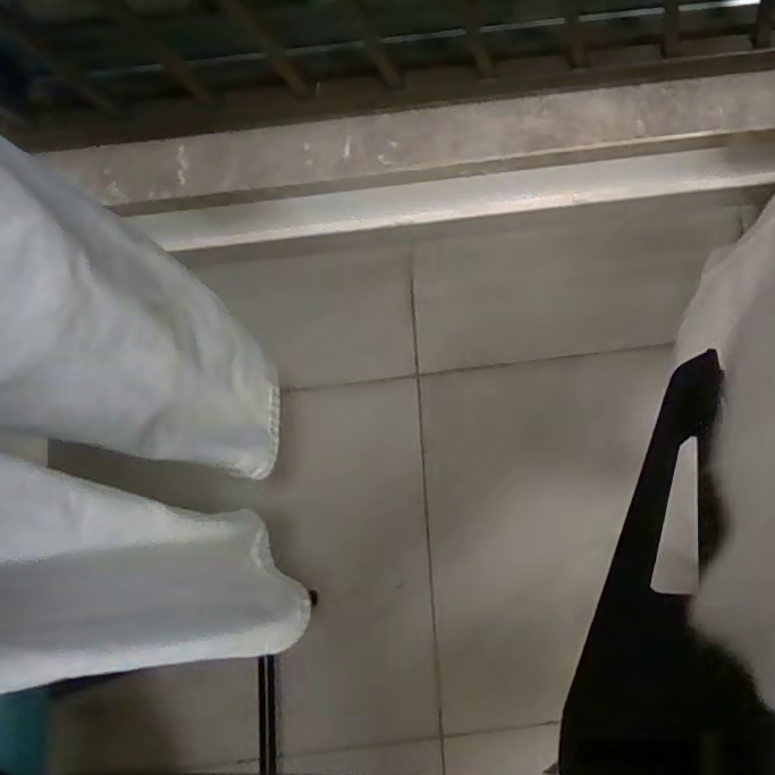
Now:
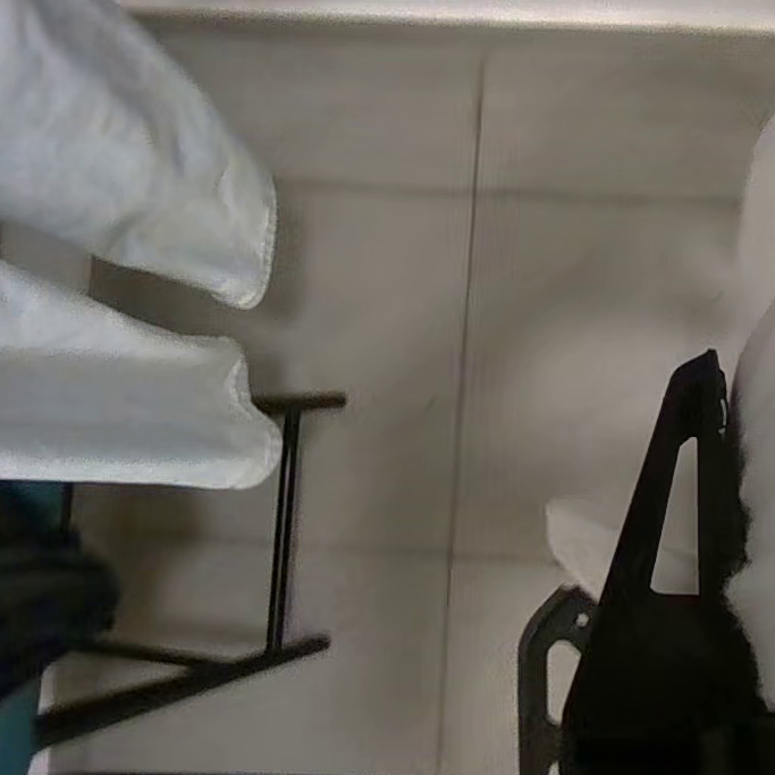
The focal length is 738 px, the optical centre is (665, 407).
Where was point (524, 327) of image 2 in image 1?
[482, 495]
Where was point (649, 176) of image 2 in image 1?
[578, 335]
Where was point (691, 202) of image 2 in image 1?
[621, 352]
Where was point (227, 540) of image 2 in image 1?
[209, 764]
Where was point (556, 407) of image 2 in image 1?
[524, 567]
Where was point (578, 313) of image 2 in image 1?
[531, 473]
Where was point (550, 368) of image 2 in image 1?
[513, 530]
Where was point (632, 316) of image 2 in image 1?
[583, 466]
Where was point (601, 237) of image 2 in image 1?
[543, 398]
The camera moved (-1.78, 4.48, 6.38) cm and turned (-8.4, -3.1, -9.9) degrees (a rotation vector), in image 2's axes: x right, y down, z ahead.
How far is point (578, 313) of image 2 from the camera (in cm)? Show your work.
Same point in image 1: (531, 473)
Lens distortion: small
Corrected for the turn = (531, 473) rotated by (8.4, 3.1, 9.9) degrees = (572, 345)
Parallax in y = 345 - 313 = 32 px
Pixels from centre = 345 - 407 = -62 px
Depth = (focal length × move down - pixels from centre × move ahead) / parallax = (738 × 4.48 - (-62) × 6.38) / 32 = (3306.24 - (-395.56)) / 32 = 3701.8 / 32 = 115.7 cm
